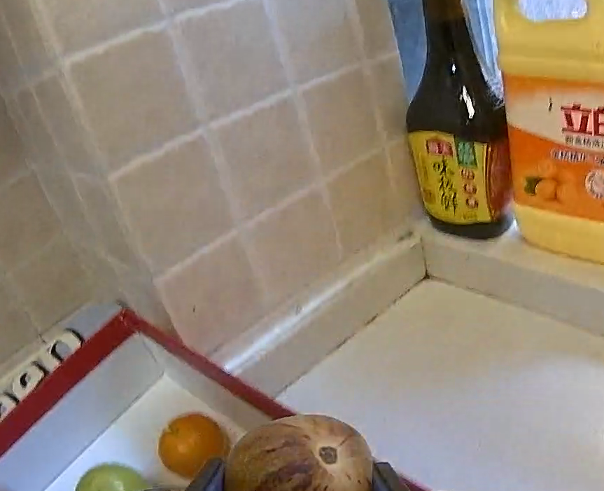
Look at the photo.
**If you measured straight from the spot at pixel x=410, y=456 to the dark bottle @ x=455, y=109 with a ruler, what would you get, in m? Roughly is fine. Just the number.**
0.26

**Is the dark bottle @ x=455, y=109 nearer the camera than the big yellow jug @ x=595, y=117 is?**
No.

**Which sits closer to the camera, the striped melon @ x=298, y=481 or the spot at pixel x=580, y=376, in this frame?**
striped melon @ x=298, y=481

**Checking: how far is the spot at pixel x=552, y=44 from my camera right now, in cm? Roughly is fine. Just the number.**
31

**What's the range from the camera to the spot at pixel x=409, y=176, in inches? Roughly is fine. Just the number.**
18

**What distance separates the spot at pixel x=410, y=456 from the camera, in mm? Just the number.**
318

